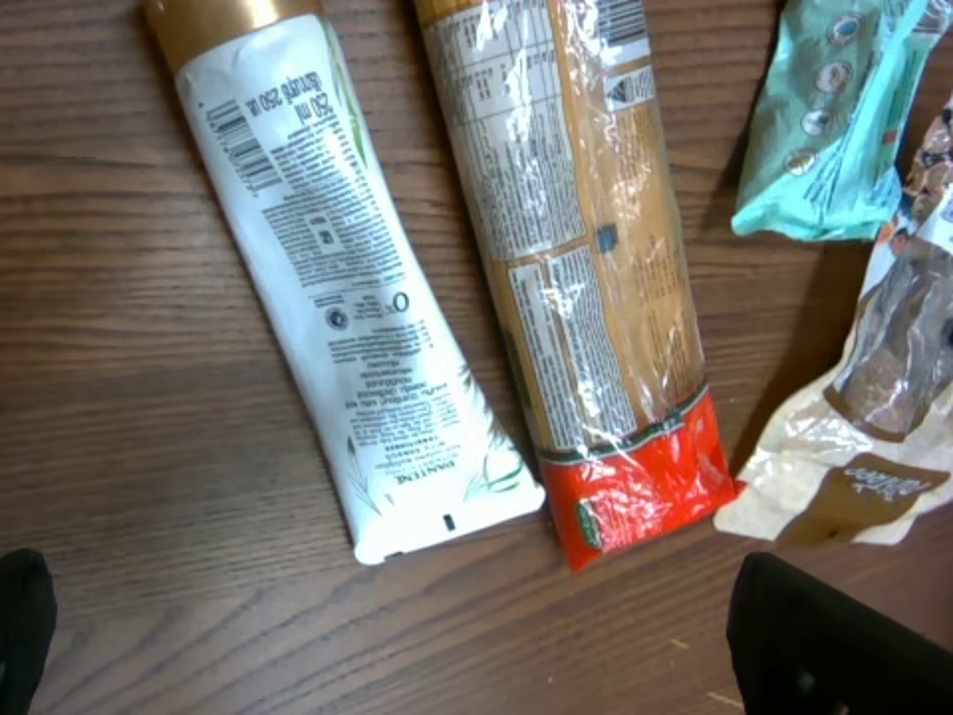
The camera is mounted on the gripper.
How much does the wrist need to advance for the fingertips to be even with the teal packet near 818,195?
20.1 centimeters
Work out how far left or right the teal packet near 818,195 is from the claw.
right by 18.4 centimeters
